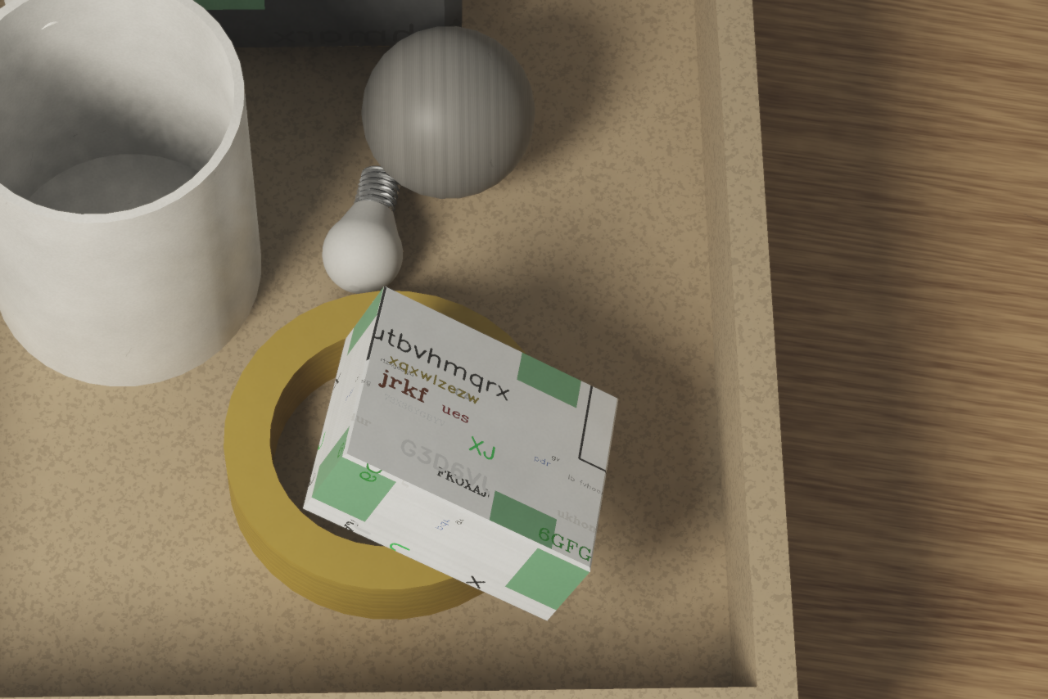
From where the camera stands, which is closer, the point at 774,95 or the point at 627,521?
the point at 627,521

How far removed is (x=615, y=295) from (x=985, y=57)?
0.162m

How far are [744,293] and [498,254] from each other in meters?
0.116

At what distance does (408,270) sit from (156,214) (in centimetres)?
13.5

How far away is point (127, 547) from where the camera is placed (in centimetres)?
106.0

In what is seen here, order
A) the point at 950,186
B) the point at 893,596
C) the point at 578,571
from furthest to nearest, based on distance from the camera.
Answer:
the point at 950,186, the point at 893,596, the point at 578,571

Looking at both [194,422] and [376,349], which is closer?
[376,349]

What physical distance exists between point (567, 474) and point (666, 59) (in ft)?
0.661

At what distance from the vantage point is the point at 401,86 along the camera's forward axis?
1.071 meters

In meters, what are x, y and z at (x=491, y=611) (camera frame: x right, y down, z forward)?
(-0.010, 0.083, 1.053)

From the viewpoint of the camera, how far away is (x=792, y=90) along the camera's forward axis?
3.765 ft

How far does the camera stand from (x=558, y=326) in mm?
1100

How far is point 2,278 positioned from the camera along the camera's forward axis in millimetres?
1055

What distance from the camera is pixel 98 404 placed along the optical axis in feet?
3.553

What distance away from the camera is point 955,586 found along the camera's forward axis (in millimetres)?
1063

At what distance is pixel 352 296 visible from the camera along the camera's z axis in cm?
107.6

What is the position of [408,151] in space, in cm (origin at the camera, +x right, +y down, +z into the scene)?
(-3.7, -6.4, 107.3)
